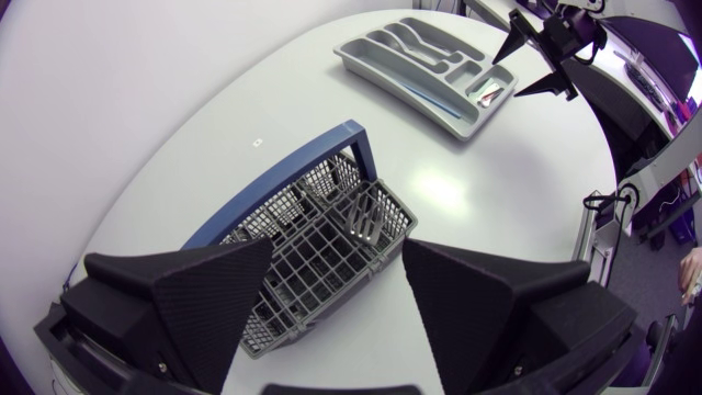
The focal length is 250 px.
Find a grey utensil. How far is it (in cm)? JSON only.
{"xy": [364, 219], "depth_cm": 24.4}
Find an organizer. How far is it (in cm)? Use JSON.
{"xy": [391, 61], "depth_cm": 51.4}
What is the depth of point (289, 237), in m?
0.242
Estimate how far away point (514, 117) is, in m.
0.425
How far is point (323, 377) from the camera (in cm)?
25.8
